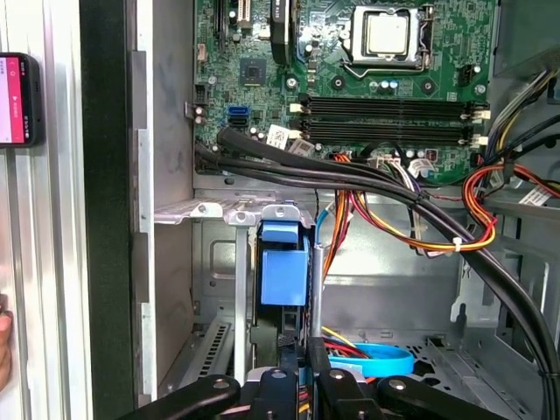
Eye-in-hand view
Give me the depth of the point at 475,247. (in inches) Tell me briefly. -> 8.5 in from the camera.
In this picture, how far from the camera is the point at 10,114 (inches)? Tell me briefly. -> Roughly 11.8 in.
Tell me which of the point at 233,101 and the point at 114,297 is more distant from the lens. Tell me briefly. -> The point at 233,101 is further away.
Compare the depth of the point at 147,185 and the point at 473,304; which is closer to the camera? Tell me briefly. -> That would be the point at 147,185.
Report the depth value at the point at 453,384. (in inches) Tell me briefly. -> Roughly 10.2 in.
